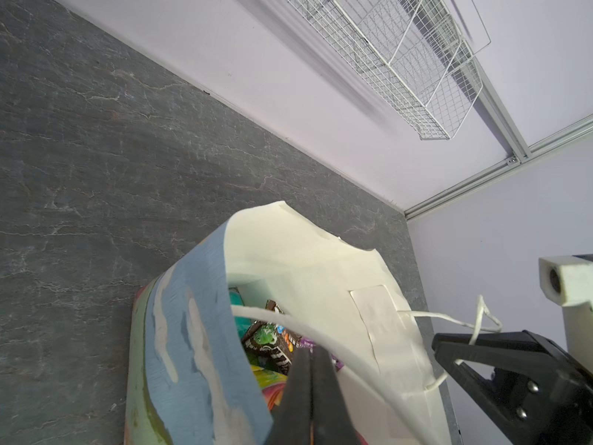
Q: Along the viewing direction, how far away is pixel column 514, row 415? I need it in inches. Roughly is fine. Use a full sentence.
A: The camera is separated from pixel column 514, row 415 by 7 in.
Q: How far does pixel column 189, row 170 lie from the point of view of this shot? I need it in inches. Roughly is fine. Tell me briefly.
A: Pixel column 189, row 170 is at a depth of 17 in.
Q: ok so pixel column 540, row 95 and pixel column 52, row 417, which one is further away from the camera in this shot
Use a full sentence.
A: Comparing how far pixel column 540, row 95 and pixel column 52, row 417 are from the camera, the farther is pixel column 540, row 95.
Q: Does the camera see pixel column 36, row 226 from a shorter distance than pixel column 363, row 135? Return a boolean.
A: True
